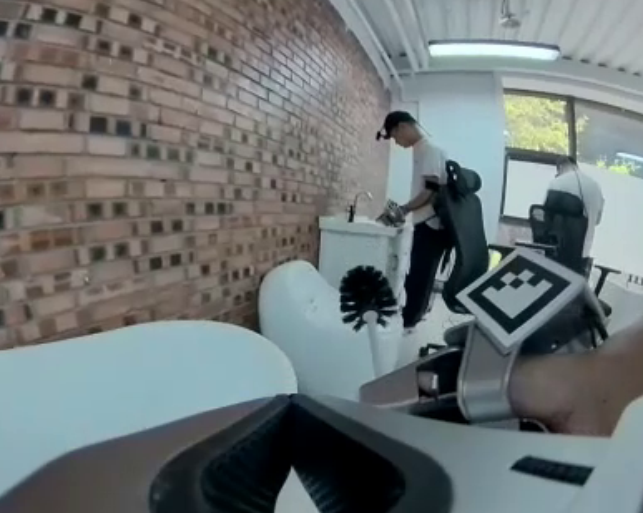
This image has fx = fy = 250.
**how about point (x=479, y=231), is it farther than 0.7 m from the camera
a. No
b. Yes**
b

**how about the person at pixel (x=421, y=208), is it farther than 1 m from the camera
a. No
b. Yes**
b

**how about point (x=432, y=273), is it farther than 3.6 m from the camera
a. Yes
b. No**
b

**how about point (x=198, y=170), is it farther than 1 m from the camera
a. Yes
b. No**
b

**how about point (x=495, y=113), is it farther than 1.3 m from the camera
a. Yes
b. No**
a

**how about point (x=273, y=160), is it farther than 2.2 m from the camera
a. No
b. Yes**
a

**What distance separates point (x=334, y=367) from the camera?
a. 2.0 m
b. 1.0 m**
b

